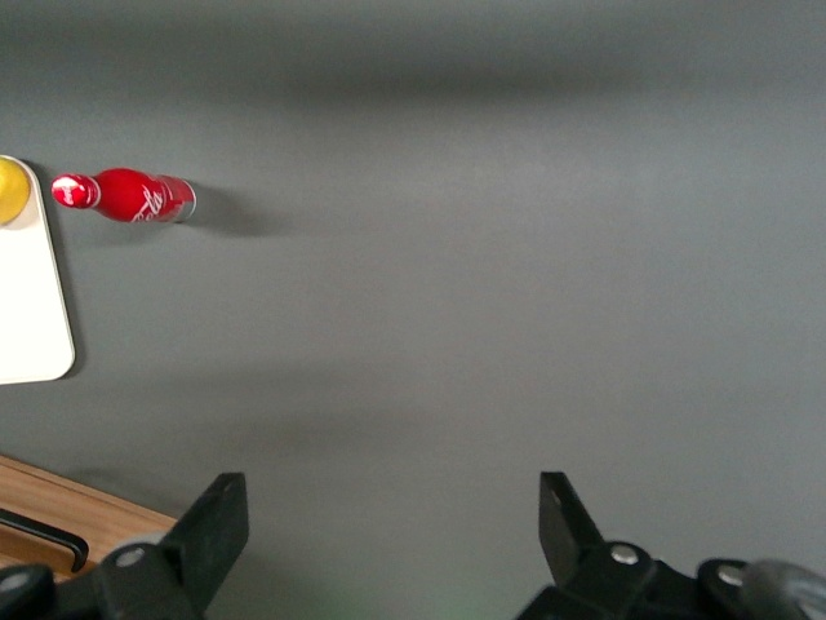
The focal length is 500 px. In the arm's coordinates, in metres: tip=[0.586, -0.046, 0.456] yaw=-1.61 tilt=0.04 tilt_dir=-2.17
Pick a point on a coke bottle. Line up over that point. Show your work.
Coke bottle: pixel (124, 194)
Where the gripper would land: (398, 297)
Offset right in the image: about -0.245 m
Offset up in the image: about 0.117 m
Image right, in the arm's axes = (cos(yaw), sin(yaw)) = (cos(-1.61), sin(-1.61)) = (-0.039, -0.999)
Image up, in the arm's axes = (-sin(yaw), cos(yaw)) = (0.999, -0.039)
Move = offset right * image right + offset up * image up = -0.245 * (-0.039, -0.999) + 0.117 * (0.999, -0.039) = (0.126, 0.240) m
Target = tip + move = (0.586, -0.046) + (0.126, 0.240) = (0.712, 0.194) m
Distance to move = sqrt(0.126^2 + 0.240^2) = 0.271 m
Lined up already (within 0.02 m)? 0.271 >= 0.02, so no
